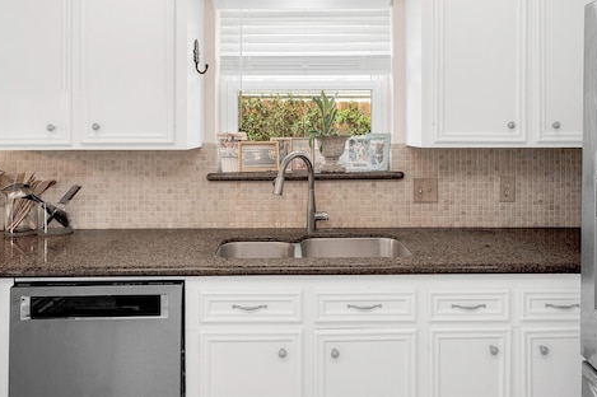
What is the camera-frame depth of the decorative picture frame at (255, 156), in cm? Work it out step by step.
Edges: (238, 156), (278, 156)
Real size across the line of sight: about 19.5 cm
Apparent size = 278 - 238 = 40 px
Focal length: about 550 px
Depth = focal length * real size / apparent size = 550 * 19.5 / 40 = 268.1 cm
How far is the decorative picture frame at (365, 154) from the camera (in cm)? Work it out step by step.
Edges: (340, 158), (390, 158)
Real size across the line of sight: about 24.6 cm
Apparent size = 390 - 340 = 50 px
Depth = focal length * real size / apparent size = 550 * 24.6 / 50 = 270.6 cm
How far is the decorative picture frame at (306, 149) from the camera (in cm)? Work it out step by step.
Edges: (302, 137), (302, 170)
Real size across the line of sight: about 16.6 cm
Apparent size = 170 - 137 = 33 px
Depth = focal length * real size / apparent size = 550 * 16.6 / 33 = 276.7 cm
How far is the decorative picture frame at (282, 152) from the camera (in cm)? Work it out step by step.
Edges: (278, 137), (279, 167)
Real size across the line of sight: about 14.9 cm
Apparent size = sqrt((279 - 278)^2 + (167 - 137)^2) = 30 px
Depth = focal length * real size / apparent size = 550 * 14.9 / 30 = 273.2 cm
